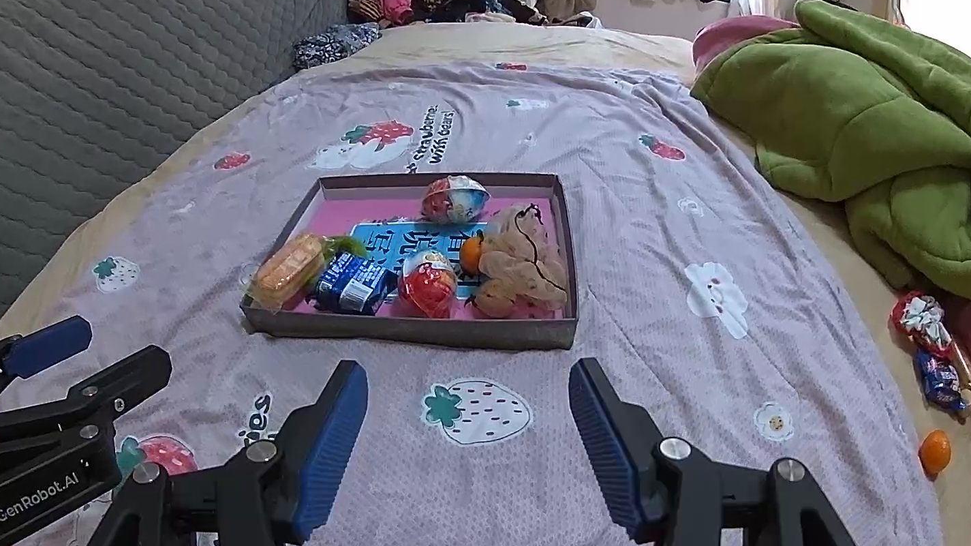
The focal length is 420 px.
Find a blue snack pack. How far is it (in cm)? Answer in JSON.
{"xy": [351, 285], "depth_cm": 35.0}
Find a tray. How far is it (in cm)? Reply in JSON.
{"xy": [374, 208], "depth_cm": 49.6}
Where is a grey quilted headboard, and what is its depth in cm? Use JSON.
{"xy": [151, 64], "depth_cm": 65.8}
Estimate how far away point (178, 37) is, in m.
0.72
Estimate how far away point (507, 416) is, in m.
0.28
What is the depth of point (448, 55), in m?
1.09
